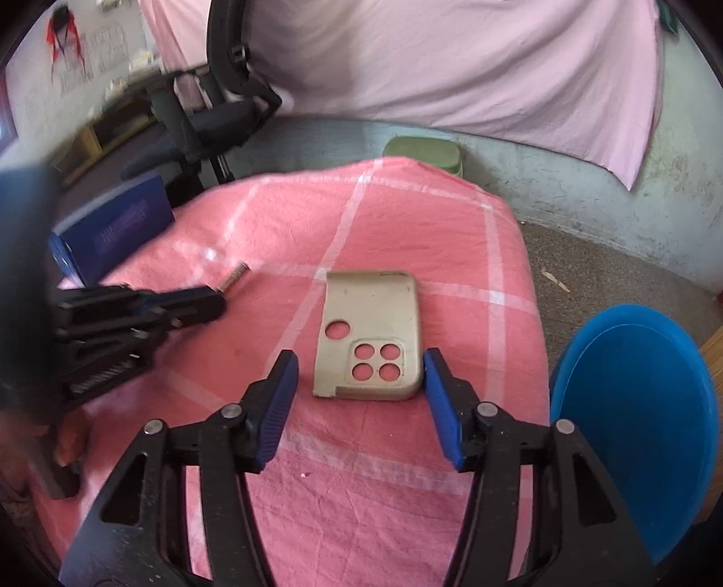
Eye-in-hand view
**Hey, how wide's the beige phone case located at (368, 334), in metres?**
0.048 m.

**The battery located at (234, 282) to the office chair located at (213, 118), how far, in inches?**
28.5 in.

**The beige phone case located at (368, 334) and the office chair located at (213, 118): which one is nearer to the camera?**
The beige phone case.

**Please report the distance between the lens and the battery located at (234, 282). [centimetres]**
17.1 cm.

